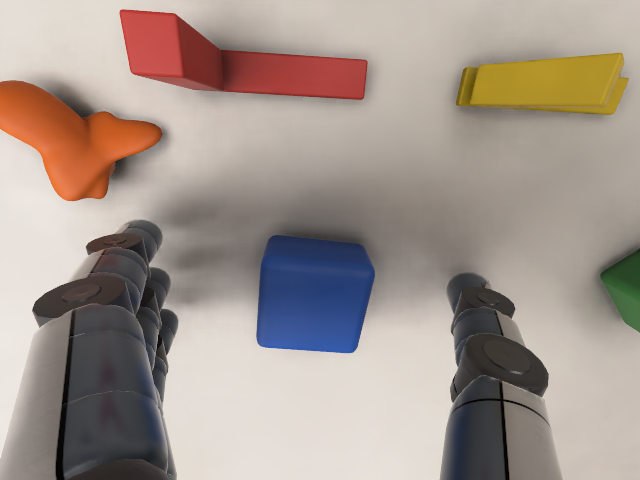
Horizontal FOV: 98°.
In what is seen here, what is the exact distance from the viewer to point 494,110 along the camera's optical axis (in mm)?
122

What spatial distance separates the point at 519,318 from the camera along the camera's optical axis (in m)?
0.169

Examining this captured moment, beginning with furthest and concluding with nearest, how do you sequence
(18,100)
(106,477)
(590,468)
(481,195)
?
(590,468)
(481,195)
(18,100)
(106,477)

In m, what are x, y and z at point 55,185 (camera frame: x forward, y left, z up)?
(0.105, 0.100, 0.021)

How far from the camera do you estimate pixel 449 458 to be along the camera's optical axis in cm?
6.3

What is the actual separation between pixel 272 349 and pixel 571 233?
178 millimetres

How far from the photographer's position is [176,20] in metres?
0.069

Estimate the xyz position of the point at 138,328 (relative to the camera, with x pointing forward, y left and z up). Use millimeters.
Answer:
(65, 42, -21)

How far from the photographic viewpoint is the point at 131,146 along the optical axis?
0.112 m

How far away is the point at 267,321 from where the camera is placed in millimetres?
124

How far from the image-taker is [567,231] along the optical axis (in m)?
0.147

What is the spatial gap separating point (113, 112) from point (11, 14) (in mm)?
42

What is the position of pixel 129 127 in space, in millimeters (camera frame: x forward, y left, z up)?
(113, 77, 45)

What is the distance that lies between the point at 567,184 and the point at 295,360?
175mm

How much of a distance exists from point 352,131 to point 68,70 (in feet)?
0.377

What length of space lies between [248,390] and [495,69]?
213mm

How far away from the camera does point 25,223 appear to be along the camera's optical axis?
132 mm

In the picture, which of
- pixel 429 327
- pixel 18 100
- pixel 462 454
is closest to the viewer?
pixel 462 454

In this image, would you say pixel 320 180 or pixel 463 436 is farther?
pixel 320 180

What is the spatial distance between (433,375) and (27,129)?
236mm

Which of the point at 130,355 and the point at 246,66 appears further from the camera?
the point at 246,66

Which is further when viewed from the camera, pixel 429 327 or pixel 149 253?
pixel 429 327

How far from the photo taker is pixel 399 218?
5.50 inches
